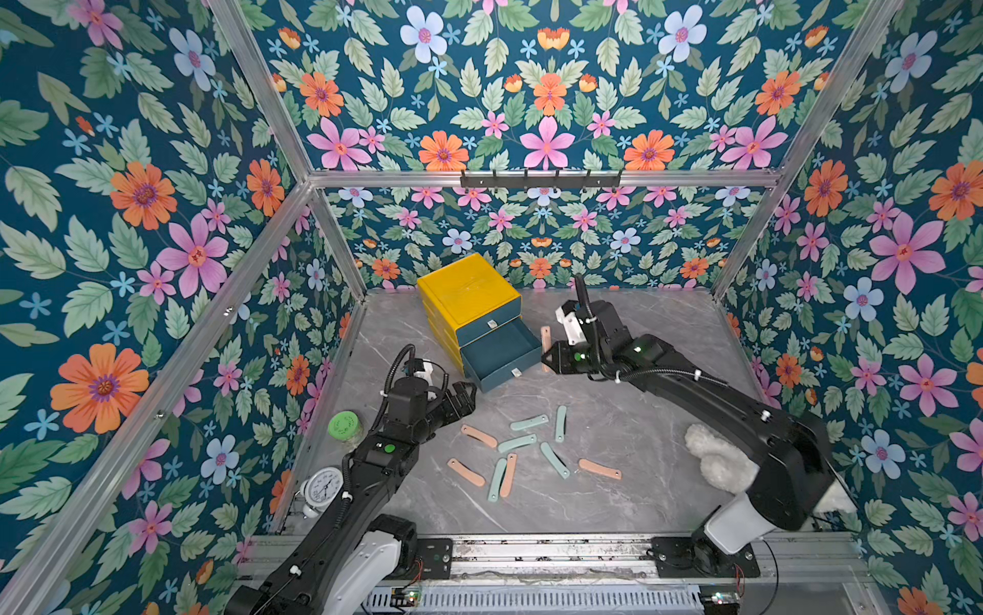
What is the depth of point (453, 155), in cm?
91.5
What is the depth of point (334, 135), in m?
0.870
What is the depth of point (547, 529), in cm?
79.5
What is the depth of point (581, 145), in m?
0.895
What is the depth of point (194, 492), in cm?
64.6
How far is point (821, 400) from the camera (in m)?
0.858
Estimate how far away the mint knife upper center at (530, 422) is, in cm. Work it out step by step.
Endpoints: (511, 427), (548, 417)
Physical size ~ 9.6 cm
Apparent size = sqrt((548 - 511)**2 + (427 - 417)**2) = 38 px
Focal length ~ 370 px
Distance from the camera = focal length * physical size / apparent size = 370 * 9.6 / 38 = 93.5 cm
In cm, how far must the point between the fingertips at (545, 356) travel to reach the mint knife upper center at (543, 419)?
20.7
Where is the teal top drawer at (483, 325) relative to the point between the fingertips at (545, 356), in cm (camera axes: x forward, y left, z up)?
7.0, 14.1, 6.9
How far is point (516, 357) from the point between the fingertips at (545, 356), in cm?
9.6
